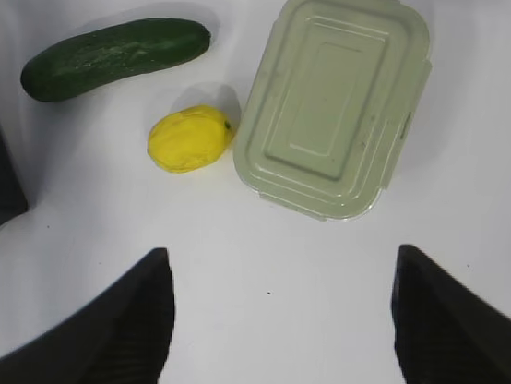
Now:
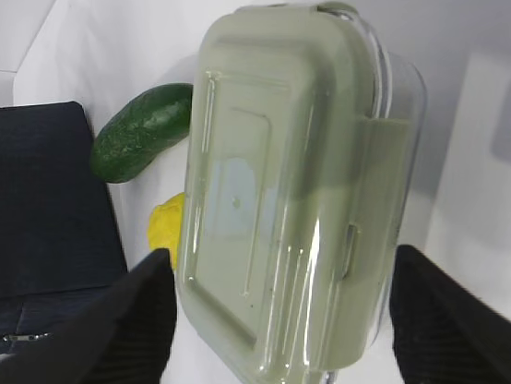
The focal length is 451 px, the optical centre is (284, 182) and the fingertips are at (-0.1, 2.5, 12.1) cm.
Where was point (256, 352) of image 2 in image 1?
[342, 182]
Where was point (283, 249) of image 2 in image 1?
[379, 119]
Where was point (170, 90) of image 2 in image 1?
[180, 23]
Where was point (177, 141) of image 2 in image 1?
[164, 68]
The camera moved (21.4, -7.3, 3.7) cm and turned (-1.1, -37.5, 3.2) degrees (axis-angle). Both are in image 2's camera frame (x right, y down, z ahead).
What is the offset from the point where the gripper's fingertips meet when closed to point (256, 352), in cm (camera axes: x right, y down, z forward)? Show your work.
Same point in image 1: (342, 182)
Lens distortion: small
Corrected for the turn = (342, 182) rotated by (1.1, 37.5, -3.2) degrees = (732, 156)
Disparity in x = 732 - 256 = 476 px
Pixels from centre = 732 - 284 = 448 px
Depth = (focal length × move right - pixels from centre × move ahead) / disparity = (451 × 21.4 - 448 × 3.7) / 476 = (9651.4 - 1657.6) / 476 = 7993.8 / 476 = 16.8 cm
Right of the camera = (x - centre x) × depth / focal length = (256 - 284) × 16.8 / 451 = -1.0 cm
Down from the camera = (y - centre y) × depth / focal length = (352 - 182) × 16.8 / 451 = 6.3 cm
From the fingertips = (right, down, depth) - fingertips = (-1.0, 6.3, 16.8) - (-0.1, 2.5, 12.1) = (-0.9, 3.8, 4.7) cm
Is that point where the fingertips would close? no
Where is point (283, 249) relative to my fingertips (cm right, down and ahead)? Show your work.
Same point in image 1: (379, 119)
Lens distortion: small
Corrected for the turn = (379, 119) rotated by (1.1, 37.5, -3.2) degrees = (804, 57)
Disparity in x = 804 - 283 = 521 px
Pixels from centre = 804 - 284 = 520 px
Depth = (focal length × move right - pixels from centre × move ahead) / disparity = (451 × 21.4 - 520 × 3.7) / 521 = (9651.4 - 1924) / 521 = 7727.4 / 521 = 14.8 cm
Right of the camera = (x - centre x) × depth / focal length = (283 - 284) × 14.8 / 451 = 0.0 cm
Down from the camera = (y - centre y) × depth / focal length = (249 - 182) × 14.8 / 451 = 2.2 cm
From the fingertips = (right, down, depth) - fingertips = (0.0, 2.2, 14.8) - (-0.1, 2.5, 12.1) = (0.1, -0.3, 2.7) cm
Is that point where the fingertips would close? no
